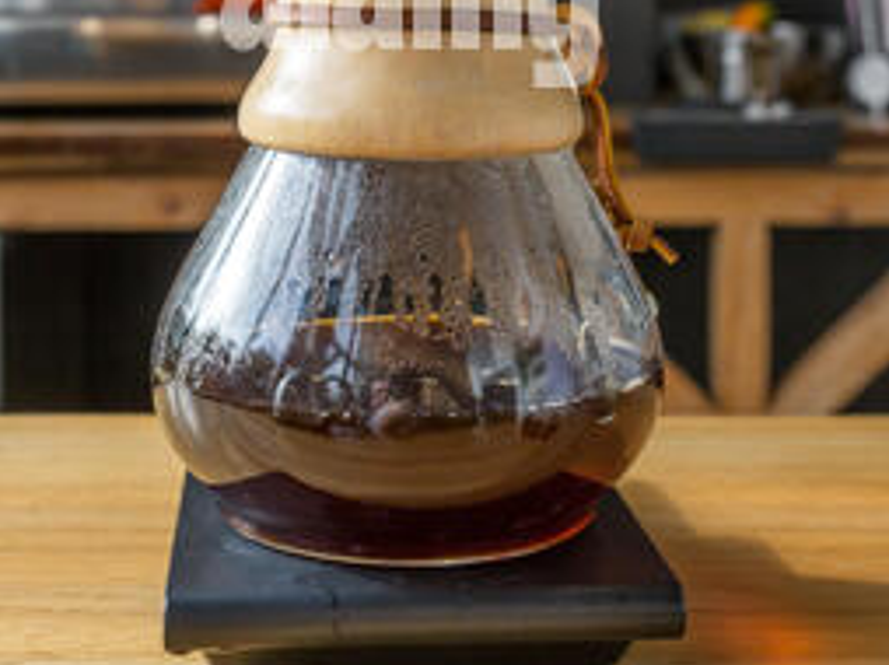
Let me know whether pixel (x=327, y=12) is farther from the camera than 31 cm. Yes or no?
Yes.
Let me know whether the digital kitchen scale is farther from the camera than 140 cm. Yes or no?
No.
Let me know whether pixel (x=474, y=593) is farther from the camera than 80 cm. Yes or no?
No.
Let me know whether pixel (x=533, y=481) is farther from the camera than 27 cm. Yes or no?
Yes.
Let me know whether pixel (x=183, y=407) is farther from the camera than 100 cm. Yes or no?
No.
